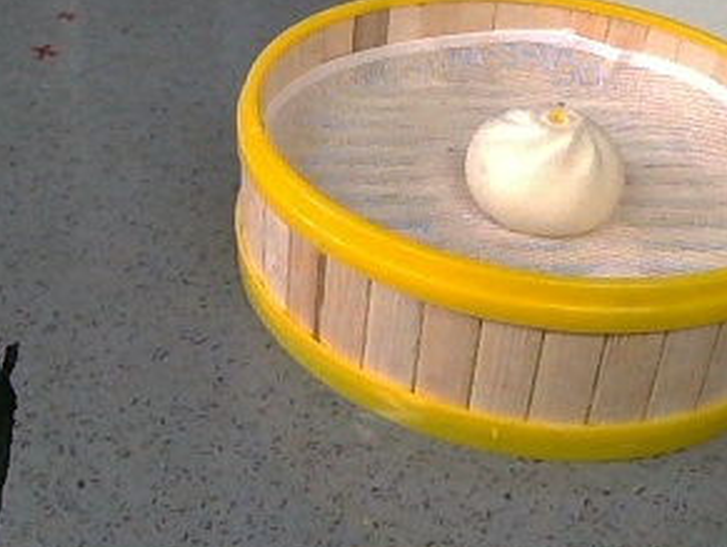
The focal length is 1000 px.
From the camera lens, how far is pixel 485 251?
0.345 metres

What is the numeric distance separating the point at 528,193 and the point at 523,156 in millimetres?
13

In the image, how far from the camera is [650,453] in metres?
0.314

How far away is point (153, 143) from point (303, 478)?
0.656 feet

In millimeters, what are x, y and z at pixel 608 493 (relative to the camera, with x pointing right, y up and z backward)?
(72, -64, -304)

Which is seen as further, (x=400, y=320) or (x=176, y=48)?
(x=176, y=48)

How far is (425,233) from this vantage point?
1.152 feet

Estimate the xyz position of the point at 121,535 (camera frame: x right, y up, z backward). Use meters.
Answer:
(-0.067, -0.072, -0.280)

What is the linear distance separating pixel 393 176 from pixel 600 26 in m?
0.132

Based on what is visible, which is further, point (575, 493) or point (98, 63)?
point (98, 63)

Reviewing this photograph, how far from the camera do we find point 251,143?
12.86 inches

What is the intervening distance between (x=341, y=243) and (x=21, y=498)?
11.7cm

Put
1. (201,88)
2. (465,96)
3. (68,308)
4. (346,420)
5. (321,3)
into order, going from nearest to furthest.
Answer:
(346,420)
(68,308)
(465,96)
(201,88)
(321,3)

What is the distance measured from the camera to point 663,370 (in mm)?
296

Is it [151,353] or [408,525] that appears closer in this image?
[408,525]

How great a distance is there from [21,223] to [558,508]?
23.0 cm

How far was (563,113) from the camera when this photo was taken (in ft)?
1.160

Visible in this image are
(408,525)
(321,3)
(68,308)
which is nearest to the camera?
(408,525)

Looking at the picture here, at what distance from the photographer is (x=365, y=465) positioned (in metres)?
0.306

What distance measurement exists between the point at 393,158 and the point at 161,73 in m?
0.166

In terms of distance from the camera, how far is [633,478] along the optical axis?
30.9 cm

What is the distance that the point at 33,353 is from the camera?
332 millimetres

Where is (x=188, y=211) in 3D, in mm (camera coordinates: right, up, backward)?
(-71, 26, -403)
